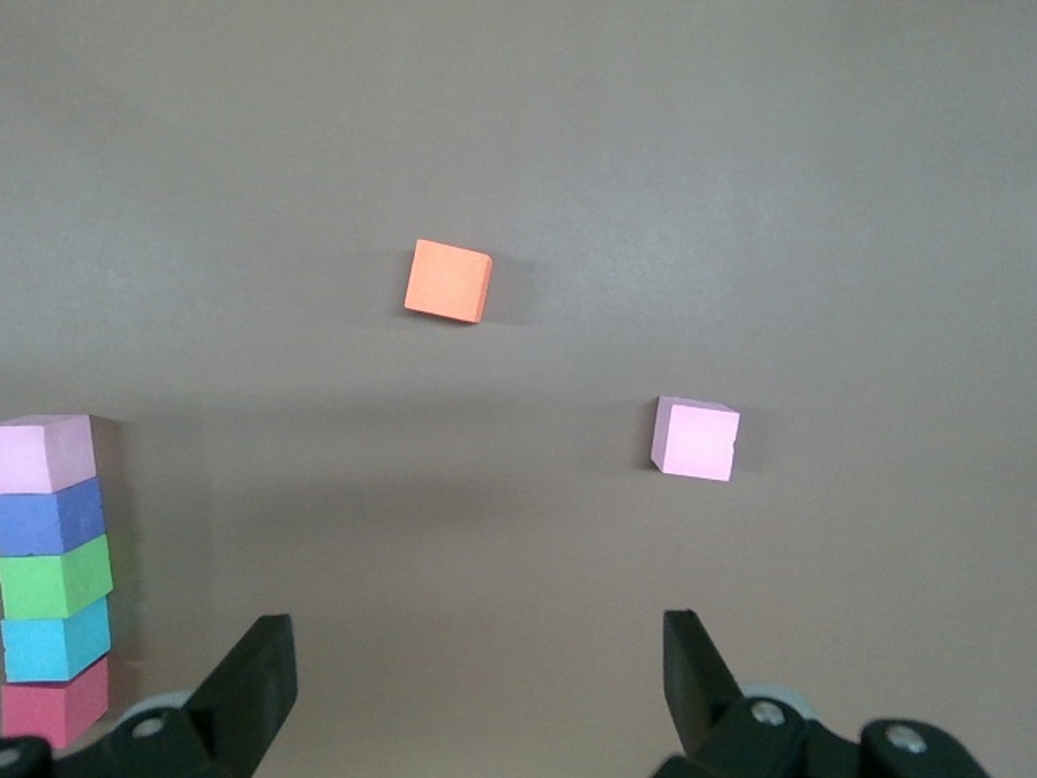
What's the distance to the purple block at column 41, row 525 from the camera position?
55.6 cm
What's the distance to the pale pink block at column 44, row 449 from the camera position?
54.8 cm
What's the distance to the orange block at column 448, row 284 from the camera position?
53.4 cm
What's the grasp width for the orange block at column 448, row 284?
6.5 cm
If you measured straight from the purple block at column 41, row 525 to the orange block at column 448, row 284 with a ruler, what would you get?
42.4 cm
